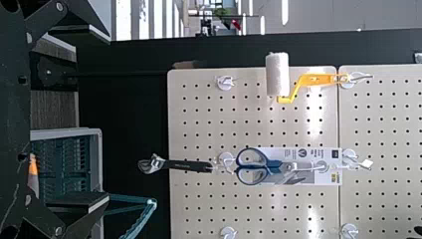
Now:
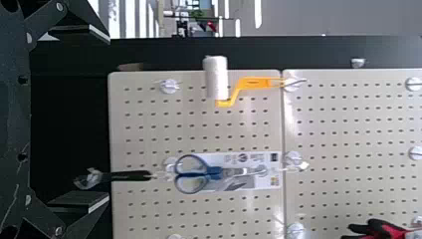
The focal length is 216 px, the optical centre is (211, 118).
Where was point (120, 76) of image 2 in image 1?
[178, 73]
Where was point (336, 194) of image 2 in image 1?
[396, 195]
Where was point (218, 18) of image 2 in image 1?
[242, 15]
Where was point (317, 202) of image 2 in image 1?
[375, 203]
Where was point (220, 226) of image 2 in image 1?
[274, 221]
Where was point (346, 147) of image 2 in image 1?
[408, 147]
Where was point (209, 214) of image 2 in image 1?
[264, 209]
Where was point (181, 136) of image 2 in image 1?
[237, 132]
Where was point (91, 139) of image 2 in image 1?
[149, 133]
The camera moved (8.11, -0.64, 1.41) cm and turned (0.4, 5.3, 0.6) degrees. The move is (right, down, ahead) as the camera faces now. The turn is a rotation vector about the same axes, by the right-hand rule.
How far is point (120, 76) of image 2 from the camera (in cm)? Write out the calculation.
In image 1: (178, 73)
Lens distortion: small
Without the rotation = (178, 73) rotated by (-0.4, -5.3, -0.6) degrees = (157, 74)
Parallax in x = 157 - 120 = 37 px
Pixels from centre = 157 - 211 = -54 px
Depth = (focal length · move right - pixels from centre · move ahead) / parallax = (216 · 8.11 - (-54) · 1.41) / 37 = (1751.76 - (-76.14)) / 37 = 1827.9 / 37 = 49.4 cm
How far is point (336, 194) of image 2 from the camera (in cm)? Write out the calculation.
In image 1: (396, 195)
Lens distortion: small
Without the rotation = (396, 195) rotated by (-0.4, -5.3, -0.6) degrees = (365, 190)
Parallax in x = 365 - 336 = 29 px
Pixels from centre = 365 - 211 = 154 px
Depth = (focal length · move right - pixels from centre · move ahead) / parallax = (216 · 8.11 - 154 · 1.41) / 29 = (1751.76 - 217.14) / 29 = 1534.62 / 29 = 52.9 cm
